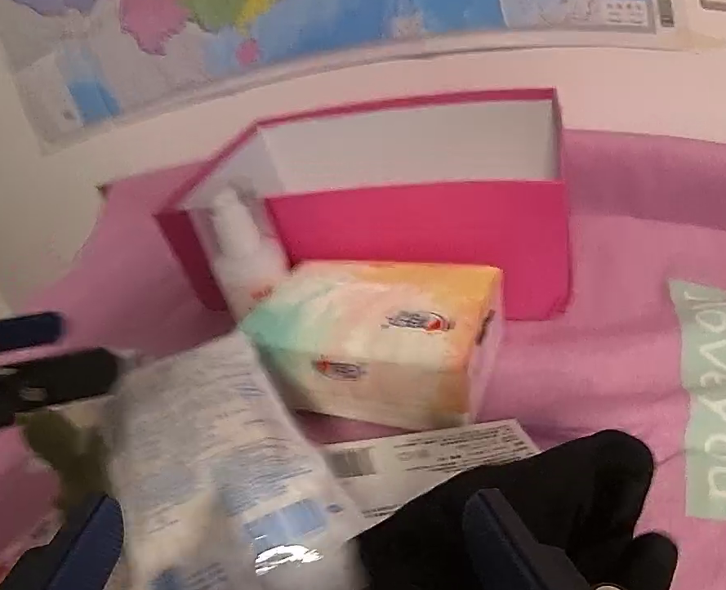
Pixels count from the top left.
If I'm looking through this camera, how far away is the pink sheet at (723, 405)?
22.6 centimetres
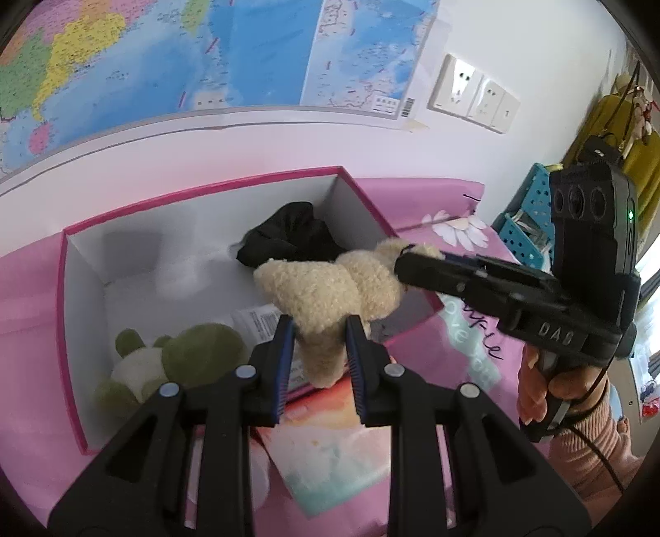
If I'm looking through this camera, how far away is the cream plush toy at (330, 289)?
11.1 centimetres
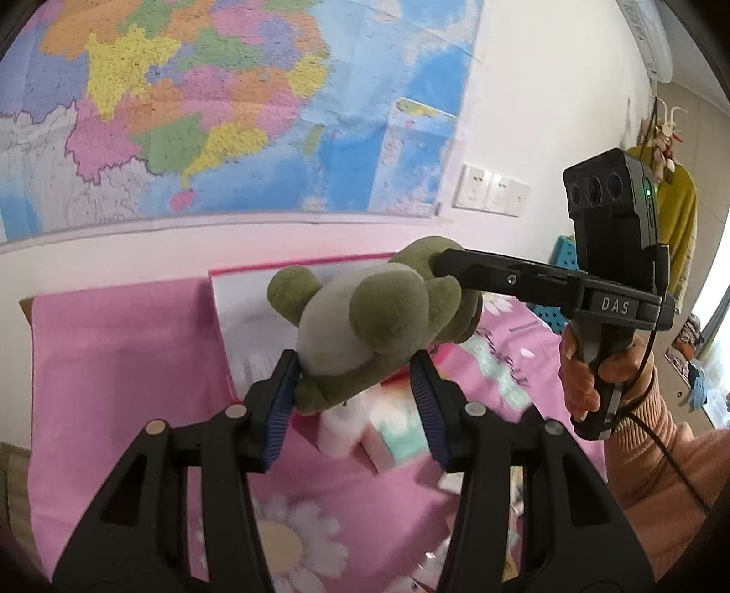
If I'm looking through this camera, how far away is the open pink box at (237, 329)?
34.4 centimetres
